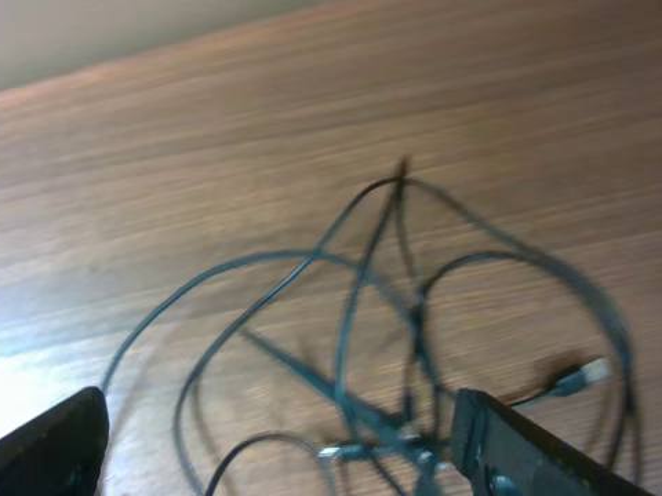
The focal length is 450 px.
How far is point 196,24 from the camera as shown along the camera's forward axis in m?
0.37

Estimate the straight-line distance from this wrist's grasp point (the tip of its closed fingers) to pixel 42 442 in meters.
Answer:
0.05

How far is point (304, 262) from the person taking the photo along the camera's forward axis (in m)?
0.30

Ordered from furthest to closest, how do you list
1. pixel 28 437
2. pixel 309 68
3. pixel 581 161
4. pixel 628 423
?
pixel 309 68, pixel 581 161, pixel 628 423, pixel 28 437

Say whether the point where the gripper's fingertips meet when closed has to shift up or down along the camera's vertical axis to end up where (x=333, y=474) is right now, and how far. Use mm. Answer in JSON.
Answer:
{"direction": "down", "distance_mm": 92}

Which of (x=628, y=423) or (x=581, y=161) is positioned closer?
(x=628, y=423)

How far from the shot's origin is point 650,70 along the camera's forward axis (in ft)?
1.13

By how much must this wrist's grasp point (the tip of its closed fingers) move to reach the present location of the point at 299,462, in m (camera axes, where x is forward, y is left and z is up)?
(0.159, 0.008, -0.087)

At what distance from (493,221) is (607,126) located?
0.11m

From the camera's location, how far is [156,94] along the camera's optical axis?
1.146ft

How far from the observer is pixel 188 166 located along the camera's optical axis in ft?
1.07

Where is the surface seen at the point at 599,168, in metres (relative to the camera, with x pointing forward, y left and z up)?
(0.316, -0.178, 0.053)

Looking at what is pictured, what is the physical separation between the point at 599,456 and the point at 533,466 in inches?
8.95

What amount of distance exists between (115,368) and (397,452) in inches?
7.08

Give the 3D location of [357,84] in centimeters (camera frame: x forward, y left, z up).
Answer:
(34.7, -2.0, 12.6)

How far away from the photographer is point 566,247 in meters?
0.30

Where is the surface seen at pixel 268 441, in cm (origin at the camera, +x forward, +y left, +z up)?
(25.7, 3.7, -11.3)

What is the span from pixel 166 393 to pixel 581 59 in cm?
37.6

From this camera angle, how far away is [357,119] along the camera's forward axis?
33.6 cm

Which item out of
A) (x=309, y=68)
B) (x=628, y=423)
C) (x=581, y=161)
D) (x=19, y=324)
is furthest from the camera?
(x=309, y=68)

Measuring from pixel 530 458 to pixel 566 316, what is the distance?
23.5 cm

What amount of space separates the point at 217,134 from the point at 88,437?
11.20 inches

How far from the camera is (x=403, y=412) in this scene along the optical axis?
26.3 centimetres

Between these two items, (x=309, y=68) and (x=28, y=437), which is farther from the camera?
(x=309, y=68)

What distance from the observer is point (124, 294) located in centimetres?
29.0

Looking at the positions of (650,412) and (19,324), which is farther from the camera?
(19,324)

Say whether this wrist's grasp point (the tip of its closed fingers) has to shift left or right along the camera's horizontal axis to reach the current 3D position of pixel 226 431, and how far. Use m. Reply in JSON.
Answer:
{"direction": "left", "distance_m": 0.052}
